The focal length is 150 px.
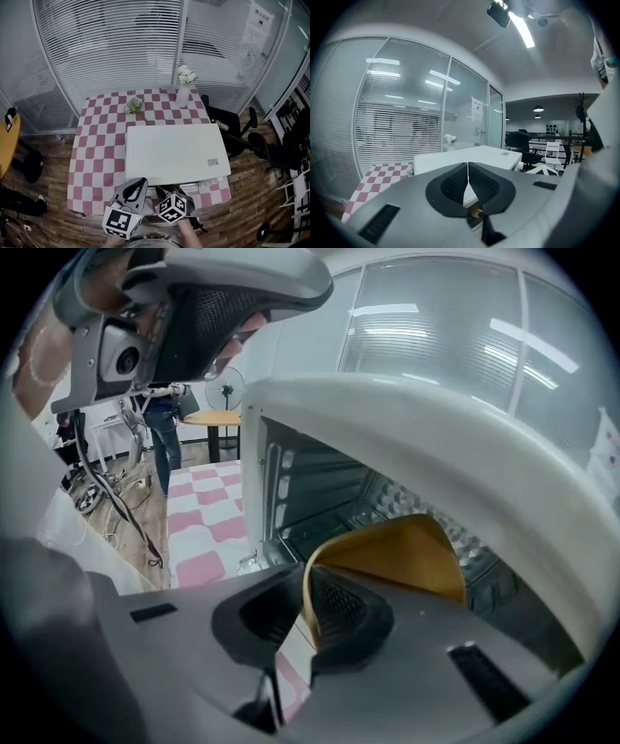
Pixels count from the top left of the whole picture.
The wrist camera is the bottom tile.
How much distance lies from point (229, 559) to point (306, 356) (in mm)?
1593

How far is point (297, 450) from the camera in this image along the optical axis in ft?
0.478

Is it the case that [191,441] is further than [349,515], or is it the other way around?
[191,441]

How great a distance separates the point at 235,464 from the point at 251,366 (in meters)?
2.498

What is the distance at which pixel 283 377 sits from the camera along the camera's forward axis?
3.12 inches

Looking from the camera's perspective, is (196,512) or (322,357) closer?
(196,512)

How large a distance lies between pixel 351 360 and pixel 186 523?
1.250m

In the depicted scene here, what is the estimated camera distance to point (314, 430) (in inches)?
2.81

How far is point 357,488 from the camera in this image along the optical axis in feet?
0.923

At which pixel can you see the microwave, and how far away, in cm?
(320,480), 19.7 cm

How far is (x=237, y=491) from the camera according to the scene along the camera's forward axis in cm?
38.8

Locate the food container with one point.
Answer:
(399, 556)

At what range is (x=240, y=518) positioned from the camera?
0.311m

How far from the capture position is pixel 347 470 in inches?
8.87

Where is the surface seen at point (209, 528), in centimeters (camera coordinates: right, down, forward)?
(-21.3, 7.6, 26.8)

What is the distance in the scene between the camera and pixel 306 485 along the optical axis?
18.5 cm

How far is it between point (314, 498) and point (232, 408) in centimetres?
287.7

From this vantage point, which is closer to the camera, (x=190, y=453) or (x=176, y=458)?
(x=176, y=458)

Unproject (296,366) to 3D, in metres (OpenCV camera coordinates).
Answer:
(-0.144, -1.259, 1.172)
